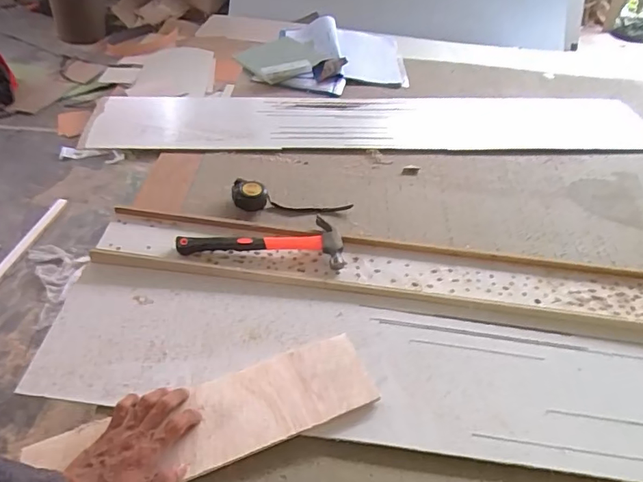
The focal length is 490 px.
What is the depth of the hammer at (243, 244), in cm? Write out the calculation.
Opposite edges: (175, 238), (342, 255)
Physical span across the view ≈ 27.8 cm
Apparent span = sqrt((342 - 175)^2 + (255 - 238)^2) = 168 px
Distance = focal length * physical span / apparent span = 490 * 27.8 / 168 = 81.1 cm
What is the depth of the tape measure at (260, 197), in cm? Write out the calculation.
Opposite edges: (231, 186), (351, 208)
Physical span across the view ≈ 22.3 cm
Apparent span = sqrt((351 - 231)^2 + (208 - 186)^2) = 122 px
Distance = focal length * physical span / apparent span = 490 * 22.3 / 122 = 89.6 cm
